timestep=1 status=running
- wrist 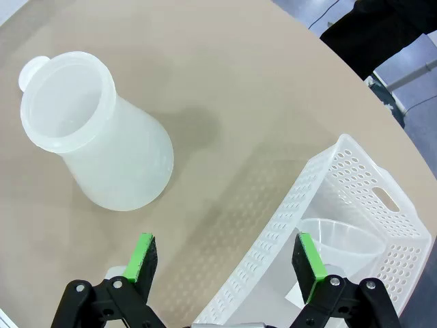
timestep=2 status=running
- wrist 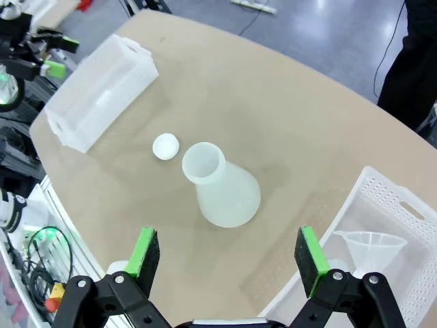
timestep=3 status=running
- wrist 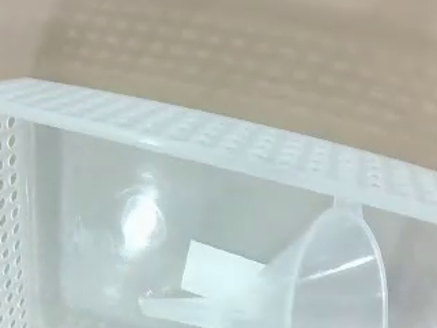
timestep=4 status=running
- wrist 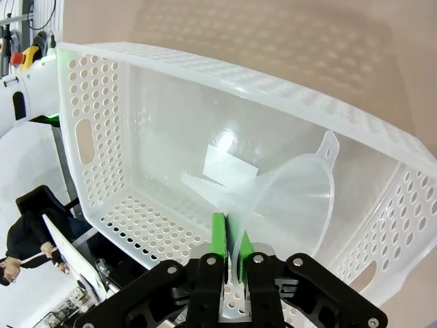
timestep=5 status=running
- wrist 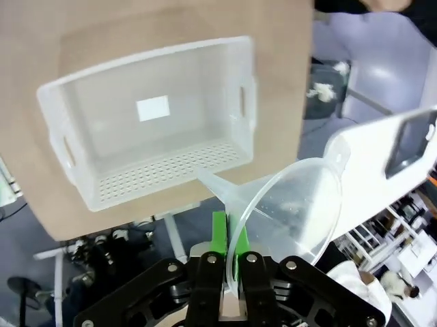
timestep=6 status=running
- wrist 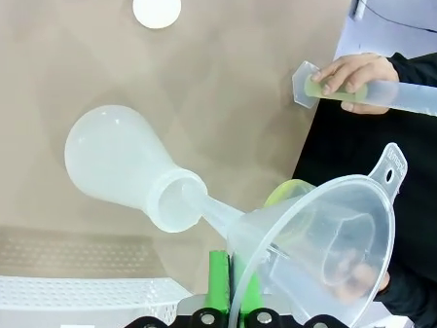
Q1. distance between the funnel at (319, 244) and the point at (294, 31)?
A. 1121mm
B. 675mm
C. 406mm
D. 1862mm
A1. C.

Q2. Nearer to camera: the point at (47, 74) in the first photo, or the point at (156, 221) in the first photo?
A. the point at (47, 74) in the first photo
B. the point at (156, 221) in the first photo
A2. A.

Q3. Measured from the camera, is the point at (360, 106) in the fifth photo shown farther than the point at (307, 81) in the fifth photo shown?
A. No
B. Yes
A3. B.

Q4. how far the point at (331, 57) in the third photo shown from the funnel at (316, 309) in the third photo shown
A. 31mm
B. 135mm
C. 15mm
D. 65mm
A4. B.

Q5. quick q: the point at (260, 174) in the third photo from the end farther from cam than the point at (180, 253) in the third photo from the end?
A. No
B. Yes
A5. A.

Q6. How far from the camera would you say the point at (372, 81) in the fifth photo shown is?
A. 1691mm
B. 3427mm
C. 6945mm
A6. A.

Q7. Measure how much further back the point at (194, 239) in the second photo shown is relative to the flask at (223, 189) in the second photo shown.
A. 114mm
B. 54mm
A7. A.

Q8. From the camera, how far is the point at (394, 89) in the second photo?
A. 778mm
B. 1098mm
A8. A.

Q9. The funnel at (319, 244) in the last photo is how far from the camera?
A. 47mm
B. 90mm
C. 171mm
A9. C.

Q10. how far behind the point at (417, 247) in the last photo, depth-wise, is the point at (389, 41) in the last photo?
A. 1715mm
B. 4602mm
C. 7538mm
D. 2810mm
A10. A.

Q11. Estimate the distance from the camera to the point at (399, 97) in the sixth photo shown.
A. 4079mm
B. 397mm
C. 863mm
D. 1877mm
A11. B.

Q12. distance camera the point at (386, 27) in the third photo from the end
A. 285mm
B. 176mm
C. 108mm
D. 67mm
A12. C.

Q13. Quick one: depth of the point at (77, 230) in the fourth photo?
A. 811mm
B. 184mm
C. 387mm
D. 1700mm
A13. D.

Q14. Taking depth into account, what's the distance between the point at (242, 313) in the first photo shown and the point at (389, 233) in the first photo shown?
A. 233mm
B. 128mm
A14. A.

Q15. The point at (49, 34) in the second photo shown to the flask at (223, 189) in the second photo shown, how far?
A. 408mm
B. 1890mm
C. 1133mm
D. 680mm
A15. A.

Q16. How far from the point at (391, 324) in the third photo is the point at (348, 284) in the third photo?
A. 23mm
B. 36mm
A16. B.

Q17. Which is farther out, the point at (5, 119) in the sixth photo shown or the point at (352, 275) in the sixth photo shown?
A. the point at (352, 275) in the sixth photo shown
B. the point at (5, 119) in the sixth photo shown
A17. B.

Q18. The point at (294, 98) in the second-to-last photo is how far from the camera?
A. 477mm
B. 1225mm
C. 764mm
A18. A.

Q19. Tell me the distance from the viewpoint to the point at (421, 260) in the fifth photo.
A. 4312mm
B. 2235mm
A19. B.

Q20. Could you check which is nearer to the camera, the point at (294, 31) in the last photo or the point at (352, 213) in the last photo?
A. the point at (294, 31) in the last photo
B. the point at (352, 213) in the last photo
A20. B.

